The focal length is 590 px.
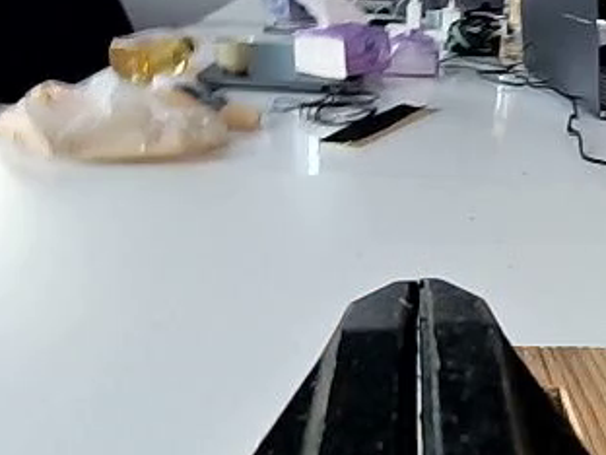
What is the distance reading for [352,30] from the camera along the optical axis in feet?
2.820

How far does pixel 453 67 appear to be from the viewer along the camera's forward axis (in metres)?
1.050

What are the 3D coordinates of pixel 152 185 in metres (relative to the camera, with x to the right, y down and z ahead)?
(-0.127, -0.035, 0.542)

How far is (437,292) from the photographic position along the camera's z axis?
0.086 metres

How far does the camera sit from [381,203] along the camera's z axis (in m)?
0.510

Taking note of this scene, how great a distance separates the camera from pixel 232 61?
89.1 cm

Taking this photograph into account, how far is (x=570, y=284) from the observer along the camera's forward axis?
0.386m

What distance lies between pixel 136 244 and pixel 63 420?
0.171 meters

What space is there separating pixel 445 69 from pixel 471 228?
644mm

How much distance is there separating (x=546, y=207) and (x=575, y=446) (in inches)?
19.03

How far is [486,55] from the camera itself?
1.133 meters

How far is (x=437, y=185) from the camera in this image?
1.797 feet

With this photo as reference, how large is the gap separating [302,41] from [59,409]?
687 millimetres

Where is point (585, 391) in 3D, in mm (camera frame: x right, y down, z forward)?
(131, 77, 255)

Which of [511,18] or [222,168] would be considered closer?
[222,168]

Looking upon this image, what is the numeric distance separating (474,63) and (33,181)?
79.6cm

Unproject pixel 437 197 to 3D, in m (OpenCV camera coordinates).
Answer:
(0.122, -0.028, 0.523)

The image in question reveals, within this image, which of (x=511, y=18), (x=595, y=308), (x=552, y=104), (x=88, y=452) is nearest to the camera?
(x=88, y=452)

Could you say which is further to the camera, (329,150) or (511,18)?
(511,18)

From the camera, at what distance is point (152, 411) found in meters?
0.291

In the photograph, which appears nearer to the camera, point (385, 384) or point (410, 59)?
point (385, 384)

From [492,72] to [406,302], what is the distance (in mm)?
1008

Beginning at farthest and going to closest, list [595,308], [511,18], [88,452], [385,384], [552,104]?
1. [511,18]
2. [552,104]
3. [595,308]
4. [88,452]
5. [385,384]
